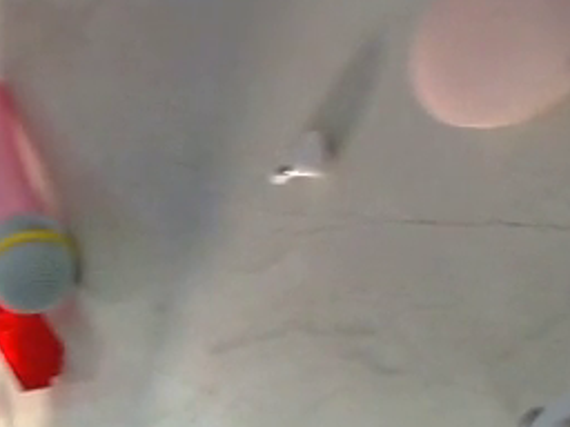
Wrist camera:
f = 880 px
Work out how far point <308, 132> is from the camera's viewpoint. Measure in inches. I'd say 13.0 in.
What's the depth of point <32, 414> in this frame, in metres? Point <32, 414> sits about 0.558 m away.
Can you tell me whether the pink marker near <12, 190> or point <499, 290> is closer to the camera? It's point <499, 290>.
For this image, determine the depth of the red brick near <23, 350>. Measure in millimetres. It's 512 mm away.
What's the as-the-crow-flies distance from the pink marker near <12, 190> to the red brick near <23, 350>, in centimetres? Approximately 9.7 cm.
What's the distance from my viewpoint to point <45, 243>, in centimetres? It's 46.7 cm away.
